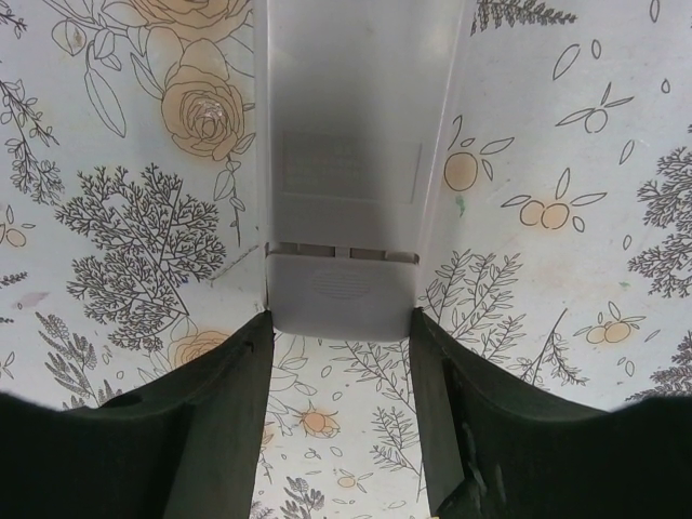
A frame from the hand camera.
(1) What depth would a depth sensor at the camera report for the surface at (x=154, y=18)? Round it.
Solution: It's roughly 0.12 meters from the lens.
(2) What depth would a depth sensor at the camera report for the surface at (x=194, y=53)? Round it.
Solution: It's roughly 0.12 meters from the lens.
(3) What depth would a depth sensor at the camera report for the surface at (x=54, y=319)? Round it.
Solution: It's roughly 0.18 meters from the lens.
(4) What depth would a depth sensor at the camera report for the surface at (x=483, y=148)? Round it.
Solution: It's roughly 0.13 meters from the lens.
(5) What depth would a depth sensor at the camera report for the surface at (x=562, y=316)? Round it.
Solution: It's roughly 0.16 meters from the lens.
